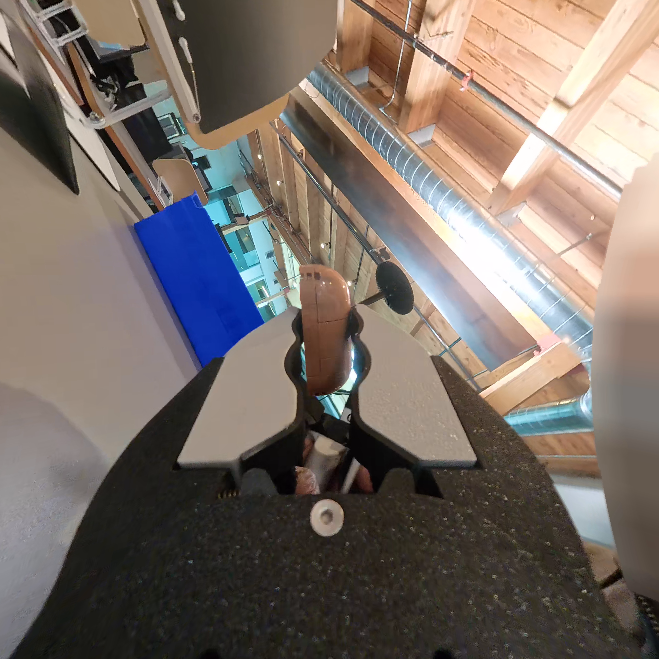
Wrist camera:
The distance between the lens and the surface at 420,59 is 2.255 metres.
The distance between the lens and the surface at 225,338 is 0.383 metres.
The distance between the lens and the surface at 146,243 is 0.399 metres.
